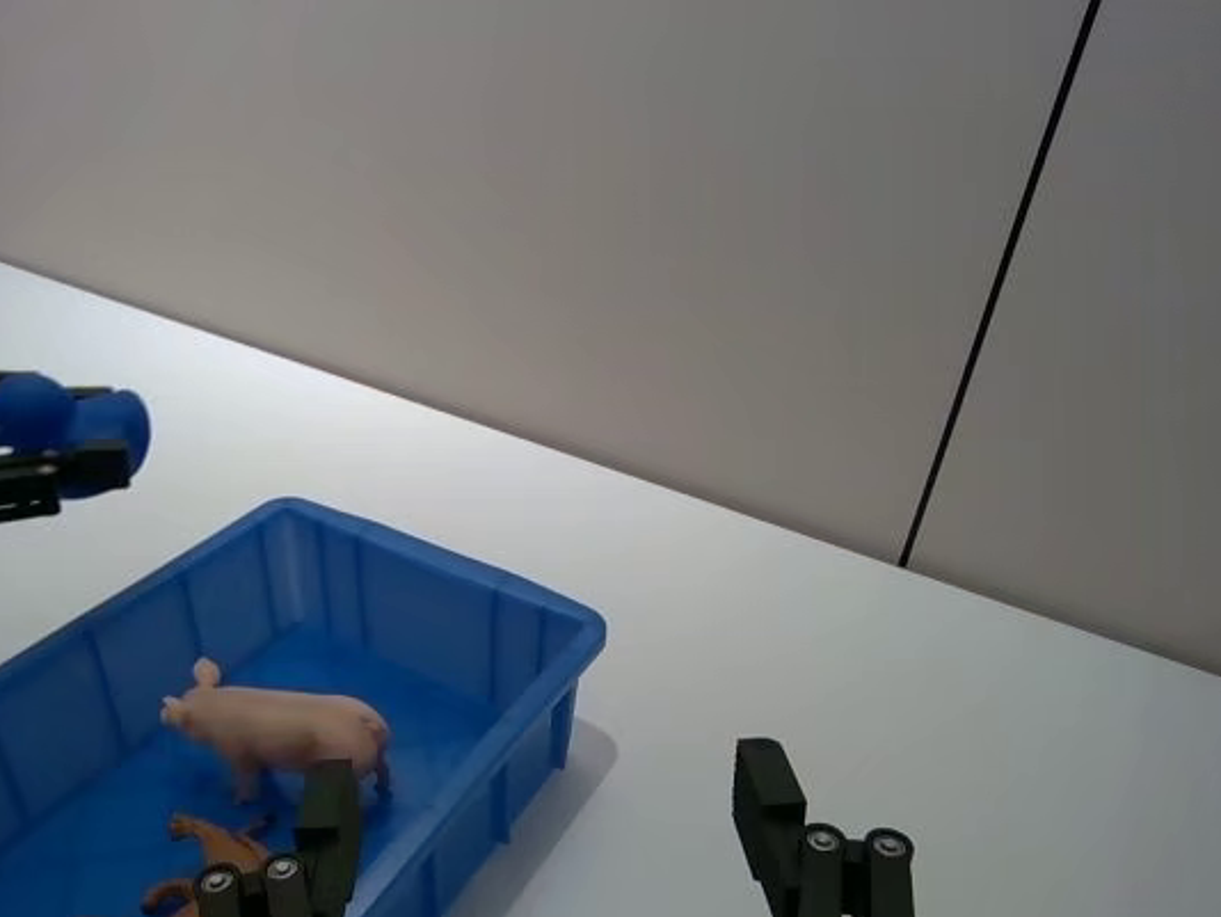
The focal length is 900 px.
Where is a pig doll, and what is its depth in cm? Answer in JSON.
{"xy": [261, 730], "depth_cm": 34.3}
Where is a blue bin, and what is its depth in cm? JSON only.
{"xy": [3, 817], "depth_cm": 34.0}
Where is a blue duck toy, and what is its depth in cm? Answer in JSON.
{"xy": [33, 412], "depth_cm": 31.1}
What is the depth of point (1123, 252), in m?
0.412
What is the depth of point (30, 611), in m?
0.475
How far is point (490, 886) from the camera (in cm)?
34.1
